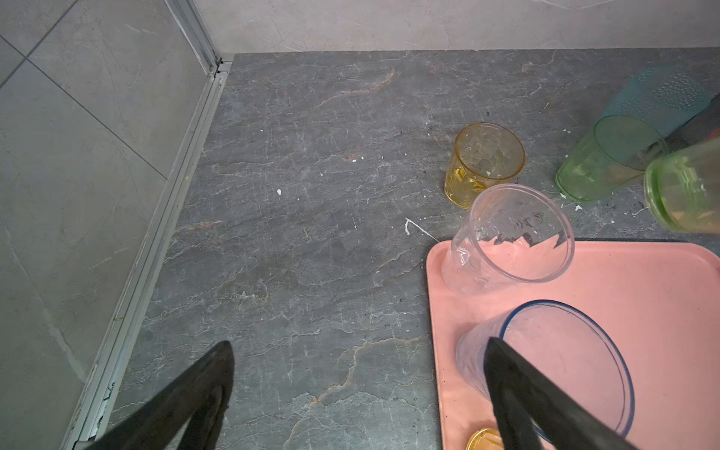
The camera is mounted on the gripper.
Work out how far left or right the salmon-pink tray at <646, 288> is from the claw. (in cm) 36.8 centimetres right.
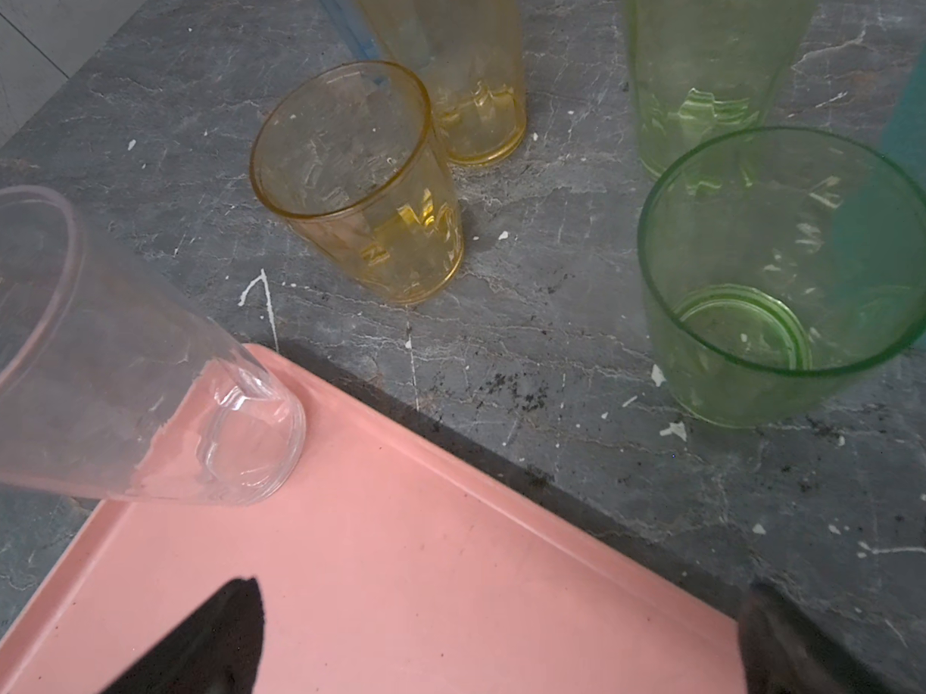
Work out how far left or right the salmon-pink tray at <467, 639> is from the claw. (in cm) 1.0 centimetres left.
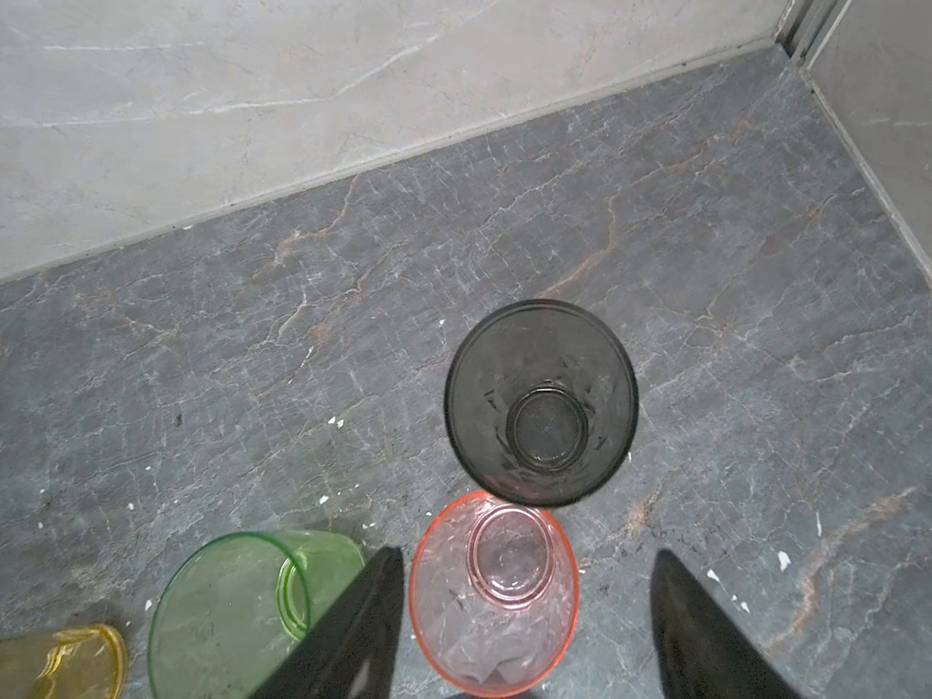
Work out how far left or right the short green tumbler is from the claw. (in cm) 17.6 centimetres left.
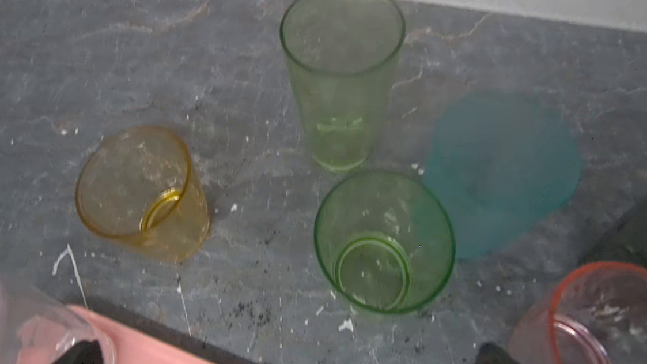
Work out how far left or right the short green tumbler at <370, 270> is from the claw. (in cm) 7.0 centimetres right.
